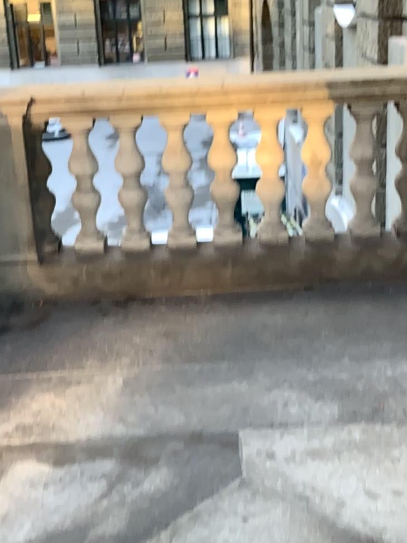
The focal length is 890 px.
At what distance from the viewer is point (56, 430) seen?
3.15 metres

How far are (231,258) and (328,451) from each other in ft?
5.07

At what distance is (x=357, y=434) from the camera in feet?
9.88

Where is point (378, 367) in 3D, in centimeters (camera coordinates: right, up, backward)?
(68, -37, -349)

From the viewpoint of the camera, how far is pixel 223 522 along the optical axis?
2616mm

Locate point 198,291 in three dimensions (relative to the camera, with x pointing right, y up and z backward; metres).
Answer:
(-0.02, -0.10, -4.30)

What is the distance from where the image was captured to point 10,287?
4.34m

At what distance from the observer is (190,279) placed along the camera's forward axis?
4.30 metres

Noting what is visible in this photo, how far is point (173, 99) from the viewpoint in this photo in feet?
13.6

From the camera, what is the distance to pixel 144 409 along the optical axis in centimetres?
328

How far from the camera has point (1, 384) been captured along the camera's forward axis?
11.6 feet

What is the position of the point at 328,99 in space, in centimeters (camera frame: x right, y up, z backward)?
(58, 79, -409)

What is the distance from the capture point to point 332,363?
3558 mm
